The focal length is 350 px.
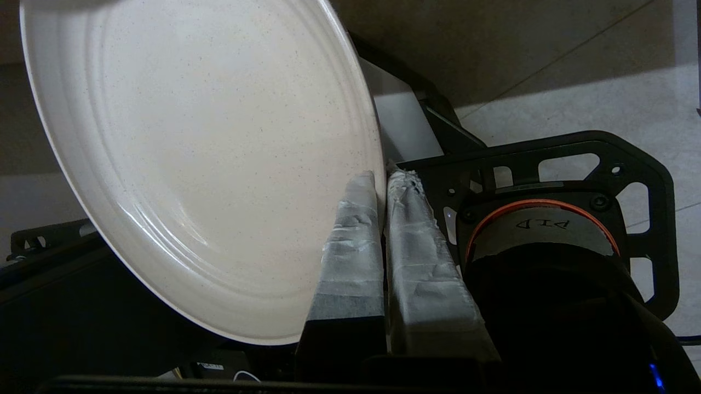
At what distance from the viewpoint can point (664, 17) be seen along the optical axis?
2.025 ft

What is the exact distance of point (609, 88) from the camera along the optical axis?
0.688 metres

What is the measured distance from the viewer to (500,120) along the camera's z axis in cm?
75.5

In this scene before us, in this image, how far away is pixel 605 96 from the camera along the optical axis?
69.5 cm

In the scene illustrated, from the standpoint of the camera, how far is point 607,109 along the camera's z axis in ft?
2.306

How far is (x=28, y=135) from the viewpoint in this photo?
2.713 feet

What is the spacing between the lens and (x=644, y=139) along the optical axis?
69.8 cm

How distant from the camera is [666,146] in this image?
2.282 feet

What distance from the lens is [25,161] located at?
0.834m
